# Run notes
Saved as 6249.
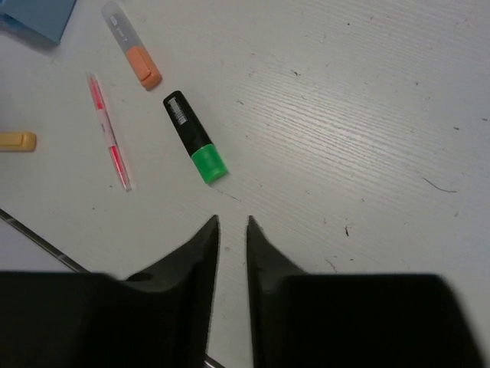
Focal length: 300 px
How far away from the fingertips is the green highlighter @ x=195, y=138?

17.3 cm.

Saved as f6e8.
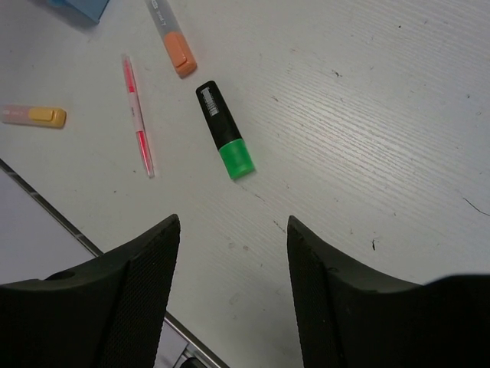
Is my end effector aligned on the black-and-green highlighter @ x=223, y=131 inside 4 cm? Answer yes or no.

No.

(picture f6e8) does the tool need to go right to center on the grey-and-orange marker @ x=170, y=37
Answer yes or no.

No.

